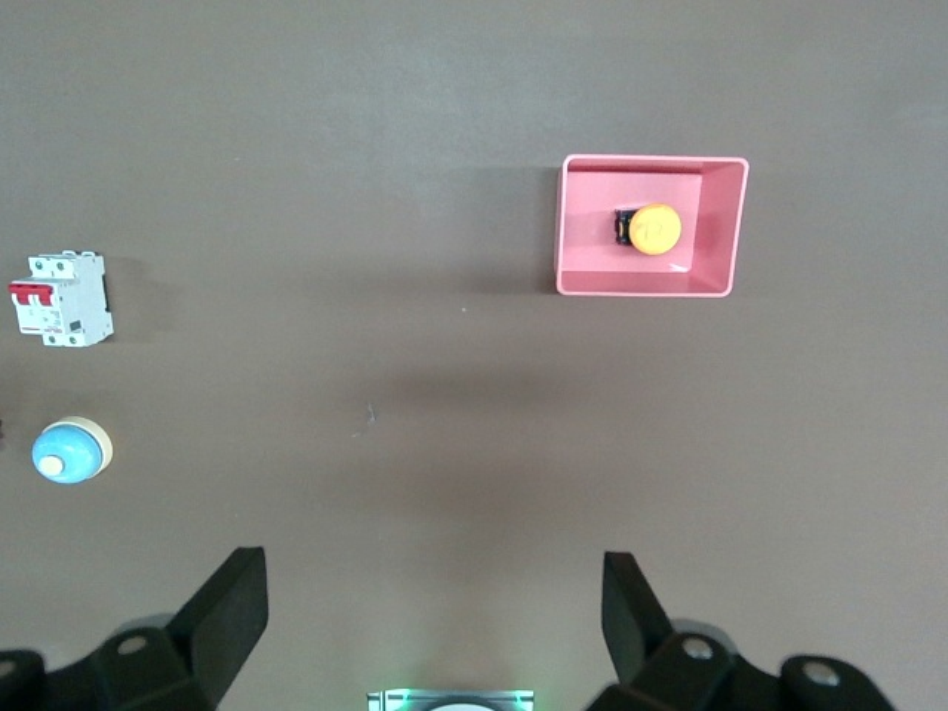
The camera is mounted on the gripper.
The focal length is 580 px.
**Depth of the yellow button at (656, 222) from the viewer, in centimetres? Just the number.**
43.7

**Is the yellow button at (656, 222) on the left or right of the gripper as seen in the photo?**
right

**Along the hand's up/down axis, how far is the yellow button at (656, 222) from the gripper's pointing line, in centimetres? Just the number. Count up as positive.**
+13.0

